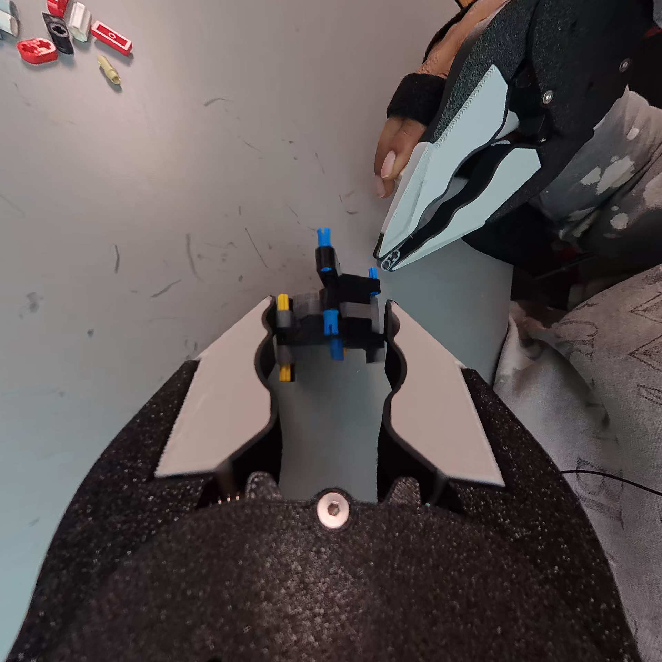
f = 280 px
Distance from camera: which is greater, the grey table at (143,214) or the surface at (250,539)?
Between the grey table at (143,214) and the surface at (250,539), the object deeper in the scene is the grey table at (143,214).
